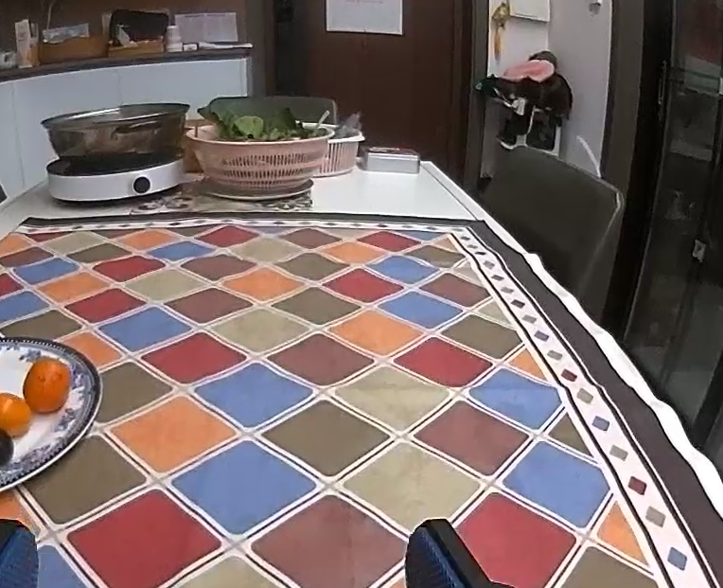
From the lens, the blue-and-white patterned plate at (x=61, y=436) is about 34.6 cm away.
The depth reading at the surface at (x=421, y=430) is 41.5 cm.
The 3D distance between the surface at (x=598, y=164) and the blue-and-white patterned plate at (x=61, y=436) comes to 202.7 cm.
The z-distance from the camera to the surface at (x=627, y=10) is 166.6 cm.
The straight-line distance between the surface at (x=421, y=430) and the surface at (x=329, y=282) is 26.7 cm.
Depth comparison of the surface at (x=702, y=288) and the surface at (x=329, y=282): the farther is the surface at (x=702, y=288).
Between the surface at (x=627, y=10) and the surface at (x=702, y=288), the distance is 91.5 cm.
